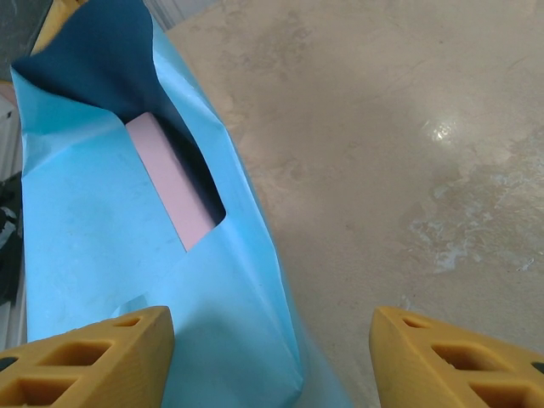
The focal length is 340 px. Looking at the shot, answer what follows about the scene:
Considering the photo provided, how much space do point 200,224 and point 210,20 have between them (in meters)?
0.507

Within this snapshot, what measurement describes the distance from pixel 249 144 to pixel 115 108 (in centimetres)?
19.5

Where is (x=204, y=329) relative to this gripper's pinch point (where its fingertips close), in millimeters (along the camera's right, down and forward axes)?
(-19, 2, 1)

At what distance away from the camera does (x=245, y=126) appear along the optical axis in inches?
14.20

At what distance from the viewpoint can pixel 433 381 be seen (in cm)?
6.0

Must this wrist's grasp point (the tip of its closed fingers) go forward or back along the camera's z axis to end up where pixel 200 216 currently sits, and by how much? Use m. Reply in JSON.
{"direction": "forward", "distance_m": 0.022}

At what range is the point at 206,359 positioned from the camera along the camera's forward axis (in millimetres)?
92

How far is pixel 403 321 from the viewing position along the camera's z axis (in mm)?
81

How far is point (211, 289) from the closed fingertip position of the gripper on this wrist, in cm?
2.1

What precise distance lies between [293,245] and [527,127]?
0.650 feet

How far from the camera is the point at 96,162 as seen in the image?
0.147 m

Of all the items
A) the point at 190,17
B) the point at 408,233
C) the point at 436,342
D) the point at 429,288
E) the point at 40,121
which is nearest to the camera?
the point at 436,342

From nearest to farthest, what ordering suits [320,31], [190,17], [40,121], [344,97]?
[40,121] → [344,97] → [320,31] → [190,17]

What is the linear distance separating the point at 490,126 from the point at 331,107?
0.137 metres

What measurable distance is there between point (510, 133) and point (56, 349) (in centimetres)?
30.3

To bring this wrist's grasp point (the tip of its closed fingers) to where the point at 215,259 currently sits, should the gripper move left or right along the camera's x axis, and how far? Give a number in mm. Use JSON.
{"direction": "left", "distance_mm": 18}

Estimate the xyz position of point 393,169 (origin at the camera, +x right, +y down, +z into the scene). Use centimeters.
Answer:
(10.0, -2.6, 27.0)

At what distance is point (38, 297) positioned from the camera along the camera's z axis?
0.381 ft

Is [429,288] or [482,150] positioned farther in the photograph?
[482,150]

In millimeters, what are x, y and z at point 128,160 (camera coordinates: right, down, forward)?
(-61, -18, 143)

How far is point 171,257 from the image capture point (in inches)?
4.35

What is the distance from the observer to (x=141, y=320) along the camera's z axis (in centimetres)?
8.2

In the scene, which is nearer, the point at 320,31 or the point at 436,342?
the point at 436,342

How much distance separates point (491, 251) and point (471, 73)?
0.170m

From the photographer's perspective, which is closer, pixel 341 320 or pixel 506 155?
pixel 341 320

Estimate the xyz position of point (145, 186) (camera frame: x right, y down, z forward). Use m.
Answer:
(-0.049, -0.006, 0.132)

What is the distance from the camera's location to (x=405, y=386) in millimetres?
72
